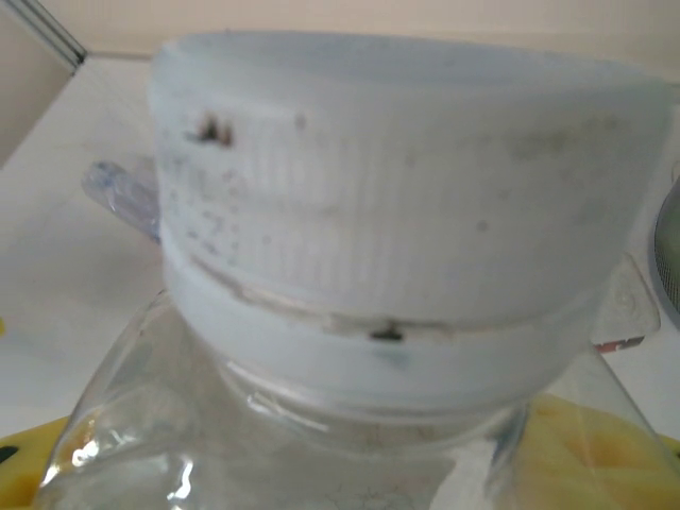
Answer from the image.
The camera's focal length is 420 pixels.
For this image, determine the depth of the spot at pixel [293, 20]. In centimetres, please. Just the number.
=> 50
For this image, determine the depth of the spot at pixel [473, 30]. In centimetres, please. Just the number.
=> 42
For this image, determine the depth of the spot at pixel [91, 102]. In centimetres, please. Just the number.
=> 66
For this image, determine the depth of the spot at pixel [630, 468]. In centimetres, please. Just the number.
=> 6
